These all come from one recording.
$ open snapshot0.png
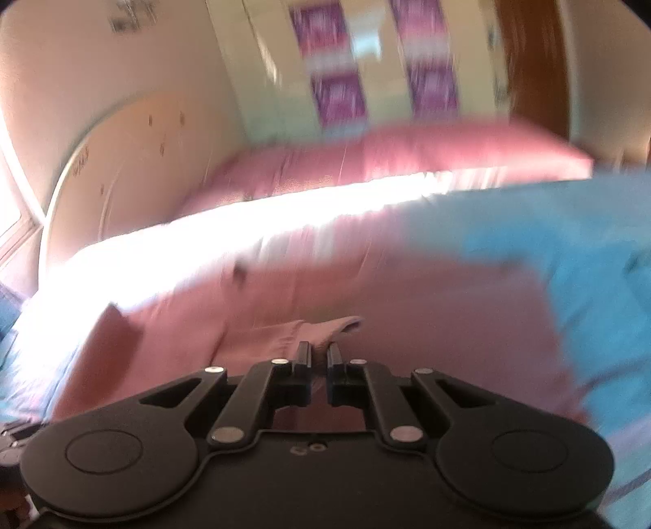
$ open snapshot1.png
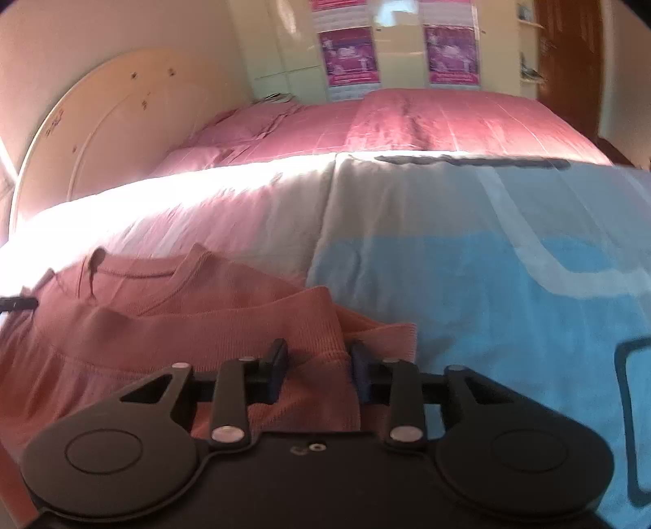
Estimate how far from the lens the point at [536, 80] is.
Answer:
around 170 cm
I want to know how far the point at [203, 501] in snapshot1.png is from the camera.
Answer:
around 4 cm
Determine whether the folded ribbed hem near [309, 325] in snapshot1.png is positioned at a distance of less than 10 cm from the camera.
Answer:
no
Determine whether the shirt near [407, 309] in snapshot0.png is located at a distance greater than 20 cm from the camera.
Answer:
yes
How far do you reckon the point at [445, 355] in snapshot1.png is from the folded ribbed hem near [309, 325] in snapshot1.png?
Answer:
around 8 cm
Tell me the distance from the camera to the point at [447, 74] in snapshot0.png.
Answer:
around 187 cm
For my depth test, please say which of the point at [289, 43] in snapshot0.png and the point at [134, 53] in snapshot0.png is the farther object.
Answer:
the point at [289, 43] in snapshot0.png
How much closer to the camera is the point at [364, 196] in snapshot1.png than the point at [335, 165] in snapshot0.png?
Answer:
111 cm
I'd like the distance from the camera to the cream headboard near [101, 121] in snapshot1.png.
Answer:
around 88 cm
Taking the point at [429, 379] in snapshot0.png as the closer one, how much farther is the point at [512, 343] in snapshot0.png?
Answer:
around 13 cm
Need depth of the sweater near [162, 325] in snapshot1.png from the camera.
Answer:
around 16 cm
